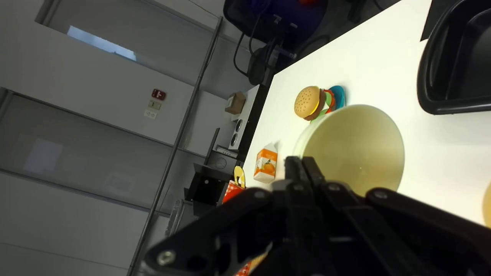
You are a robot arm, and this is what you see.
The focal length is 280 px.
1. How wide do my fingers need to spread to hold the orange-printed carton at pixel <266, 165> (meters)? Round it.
approx. 0.05 meters
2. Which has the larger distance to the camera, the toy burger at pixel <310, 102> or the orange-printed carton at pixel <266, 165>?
the orange-printed carton
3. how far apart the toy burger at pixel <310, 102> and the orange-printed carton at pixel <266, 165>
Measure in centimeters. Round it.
approx. 22 centimeters
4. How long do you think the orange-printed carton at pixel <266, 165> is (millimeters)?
approx. 98 millimeters
